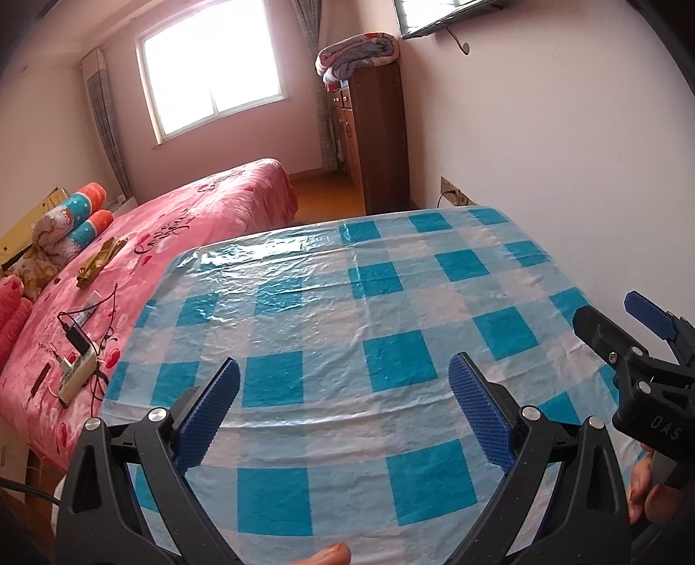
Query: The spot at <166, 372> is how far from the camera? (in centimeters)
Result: 23.1
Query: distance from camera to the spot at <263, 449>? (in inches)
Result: 6.8
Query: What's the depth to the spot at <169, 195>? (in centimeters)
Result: 143.6
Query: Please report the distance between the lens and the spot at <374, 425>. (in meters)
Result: 0.180
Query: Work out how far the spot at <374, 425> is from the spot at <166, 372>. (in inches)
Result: 8.7
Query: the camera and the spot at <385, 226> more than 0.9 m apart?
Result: no
